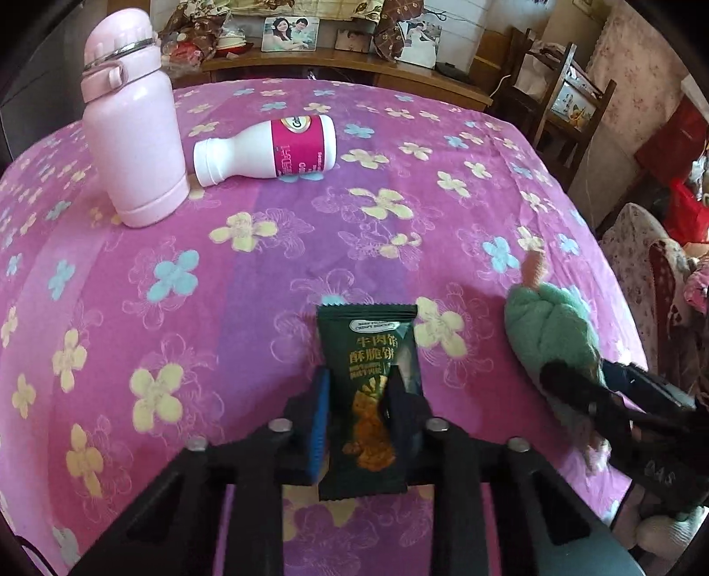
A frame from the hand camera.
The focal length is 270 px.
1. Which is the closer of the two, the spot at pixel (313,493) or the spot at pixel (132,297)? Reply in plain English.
In the depth comparison of the spot at pixel (313,493) and the spot at pixel (132,297), the closer one is the spot at pixel (313,493).
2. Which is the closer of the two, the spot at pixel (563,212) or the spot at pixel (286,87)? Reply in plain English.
In the depth comparison of the spot at pixel (563,212) and the spot at pixel (286,87), the closer one is the spot at pixel (563,212).
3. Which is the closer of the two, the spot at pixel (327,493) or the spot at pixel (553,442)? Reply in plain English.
In the depth comparison of the spot at pixel (327,493) and the spot at pixel (553,442), the closer one is the spot at pixel (327,493).
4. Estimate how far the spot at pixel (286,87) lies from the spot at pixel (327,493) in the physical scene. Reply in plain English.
The spot at pixel (286,87) lies at a distance from the spot at pixel (327,493) of about 51.8 cm.
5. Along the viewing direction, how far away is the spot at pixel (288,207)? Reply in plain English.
The spot at pixel (288,207) has a depth from the camera of 18.7 cm.
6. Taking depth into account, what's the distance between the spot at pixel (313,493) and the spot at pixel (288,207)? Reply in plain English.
The spot at pixel (288,207) lies at a distance from the spot at pixel (313,493) of about 17.7 cm.
